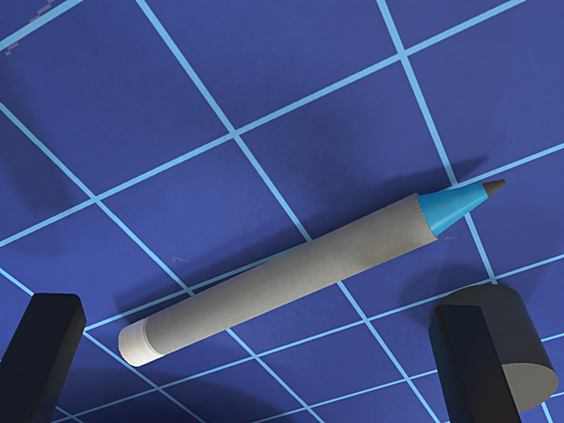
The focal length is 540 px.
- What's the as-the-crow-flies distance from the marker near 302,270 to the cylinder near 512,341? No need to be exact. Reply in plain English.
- The marker near 302,270 and the cylinder near 512,341 are 0.06 m apart.
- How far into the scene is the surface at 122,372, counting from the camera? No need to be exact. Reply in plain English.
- Seen from the camera, the surface at 122,372 lies at a depth of 0.18 m.
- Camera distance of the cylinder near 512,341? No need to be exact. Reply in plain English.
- The camera sees the cylinder near 512,341 at a depth of 0.14 m.
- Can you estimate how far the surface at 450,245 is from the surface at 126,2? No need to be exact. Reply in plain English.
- In the real scene, the surface at 126,2 and the surface at 450,245 are separated by 0.10 m, point to point.
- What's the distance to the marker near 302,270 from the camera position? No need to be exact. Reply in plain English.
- The camera sees the marker near 302,270 at a depth of 0.14 m.
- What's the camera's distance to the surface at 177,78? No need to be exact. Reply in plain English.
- Relative to the camera, the surface at 177,78 sits at a depth of 0.11 m.
